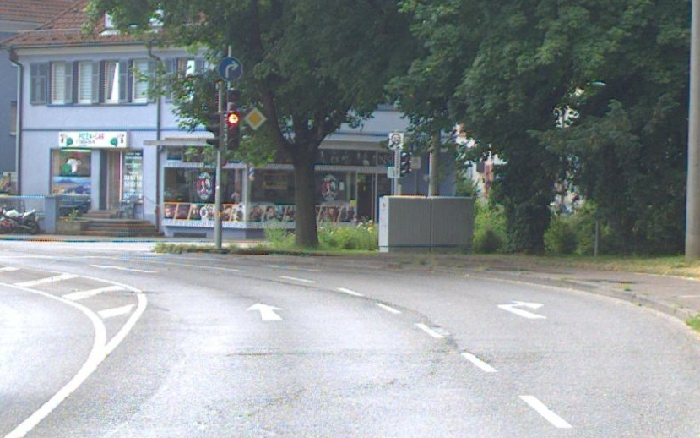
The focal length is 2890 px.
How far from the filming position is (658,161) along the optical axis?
51.9 m

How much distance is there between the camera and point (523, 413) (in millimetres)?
20160

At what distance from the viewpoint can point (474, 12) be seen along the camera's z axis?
2045 inches

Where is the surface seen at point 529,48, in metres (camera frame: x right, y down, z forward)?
(3.19, -3.00, 51.49)

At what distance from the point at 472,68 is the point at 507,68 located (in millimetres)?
2222

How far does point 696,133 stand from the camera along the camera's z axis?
5271cm

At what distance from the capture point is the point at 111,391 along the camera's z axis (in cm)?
2273

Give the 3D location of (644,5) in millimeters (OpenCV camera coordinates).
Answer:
(5206, -3745, 51121)

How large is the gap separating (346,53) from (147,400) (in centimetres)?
3927

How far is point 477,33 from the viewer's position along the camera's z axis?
5366 cm

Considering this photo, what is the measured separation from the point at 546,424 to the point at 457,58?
1362 inches

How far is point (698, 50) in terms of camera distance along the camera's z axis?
5143cm

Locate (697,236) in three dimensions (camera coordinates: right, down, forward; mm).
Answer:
(6408, 314, 53292)

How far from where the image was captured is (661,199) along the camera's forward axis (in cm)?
5253

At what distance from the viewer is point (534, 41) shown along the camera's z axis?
169ft
